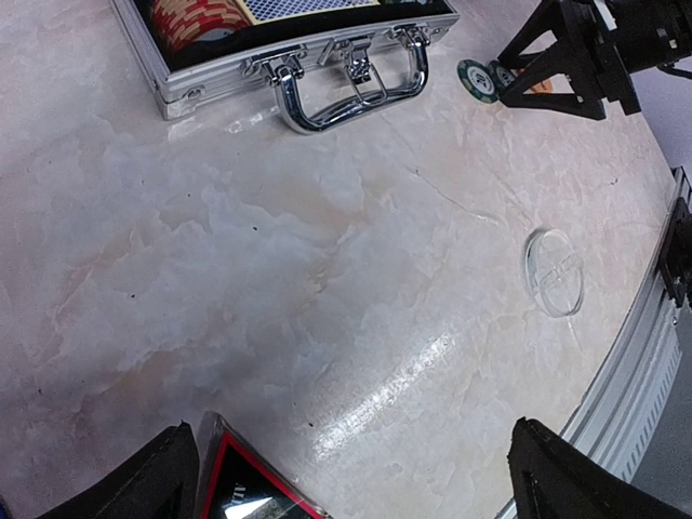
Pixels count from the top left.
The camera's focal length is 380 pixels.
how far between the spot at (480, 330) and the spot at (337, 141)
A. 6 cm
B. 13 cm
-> B.
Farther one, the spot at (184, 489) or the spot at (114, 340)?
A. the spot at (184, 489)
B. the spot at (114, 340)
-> B.
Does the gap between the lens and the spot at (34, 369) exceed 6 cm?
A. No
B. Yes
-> B.
